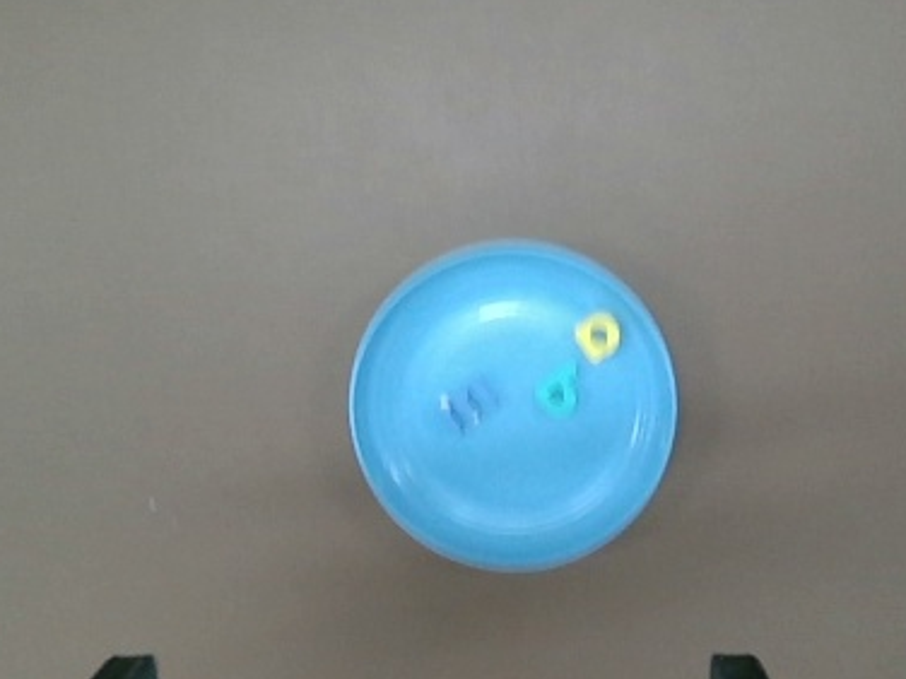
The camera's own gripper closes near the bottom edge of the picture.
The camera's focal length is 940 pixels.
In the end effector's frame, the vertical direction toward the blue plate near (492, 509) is down.
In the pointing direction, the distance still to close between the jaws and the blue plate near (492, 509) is 411 mm.
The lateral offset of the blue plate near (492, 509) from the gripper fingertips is 7 mm to the right.
